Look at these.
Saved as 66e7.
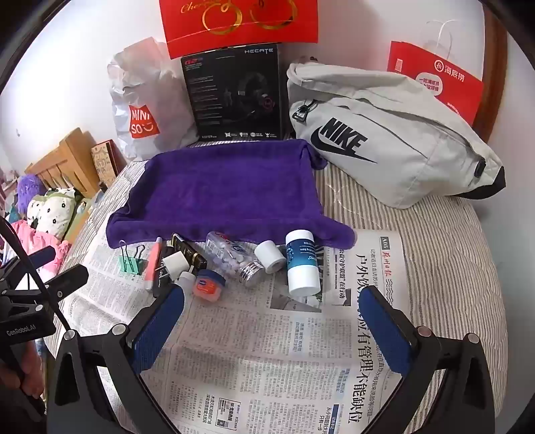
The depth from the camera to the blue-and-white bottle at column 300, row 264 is 22.2 cm.
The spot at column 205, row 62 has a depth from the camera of 30.2 cm.
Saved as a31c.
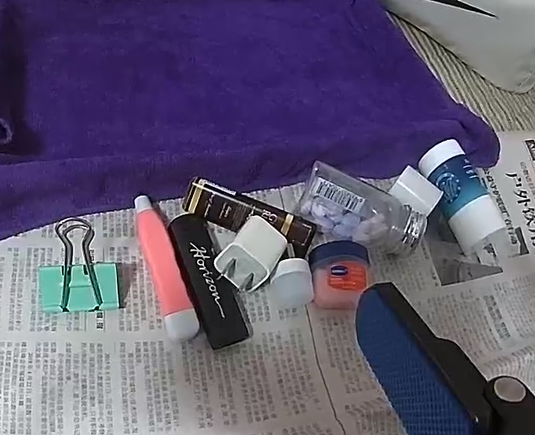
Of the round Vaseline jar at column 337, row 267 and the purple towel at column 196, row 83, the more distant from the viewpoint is the purple towel.
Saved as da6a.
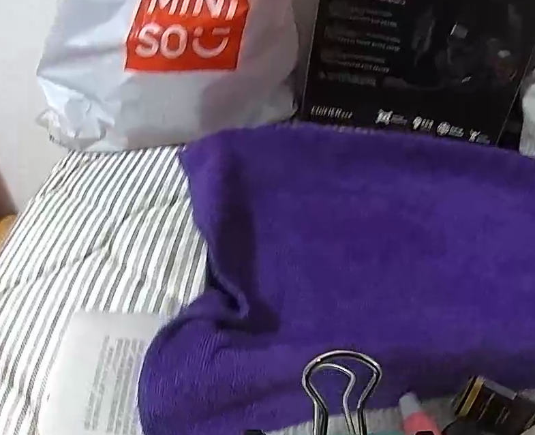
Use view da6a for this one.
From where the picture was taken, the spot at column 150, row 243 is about 27.0 cm away.
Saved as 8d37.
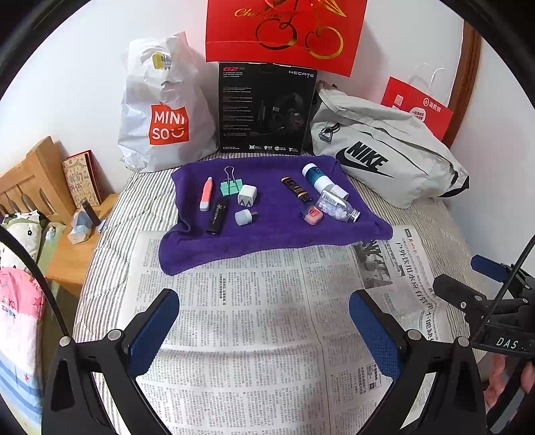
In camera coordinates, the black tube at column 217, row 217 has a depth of 32.9 cm.
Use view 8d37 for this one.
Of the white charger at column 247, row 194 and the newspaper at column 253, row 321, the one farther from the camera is the white charger.
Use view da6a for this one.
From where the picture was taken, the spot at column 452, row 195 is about 32.0 cm away.
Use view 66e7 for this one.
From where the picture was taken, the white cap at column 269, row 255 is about 23.9 cm away.
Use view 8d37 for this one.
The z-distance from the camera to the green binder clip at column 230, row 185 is 37.5 cm.
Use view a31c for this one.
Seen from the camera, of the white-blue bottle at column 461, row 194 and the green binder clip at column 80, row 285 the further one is the white-blue bottle.
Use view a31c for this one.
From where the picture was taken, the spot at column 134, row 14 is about 36.4 cm away.
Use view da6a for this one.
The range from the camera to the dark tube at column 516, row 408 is 15.8 cm.
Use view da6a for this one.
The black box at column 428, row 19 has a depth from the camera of 33.3 cm.
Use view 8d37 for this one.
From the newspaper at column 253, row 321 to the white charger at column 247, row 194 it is 20.6 cm.
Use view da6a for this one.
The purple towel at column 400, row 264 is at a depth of 25.0 cm.
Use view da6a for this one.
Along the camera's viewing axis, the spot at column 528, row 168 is 32.9 cm out.
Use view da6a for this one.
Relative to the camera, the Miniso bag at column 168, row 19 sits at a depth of 27.9 cm.
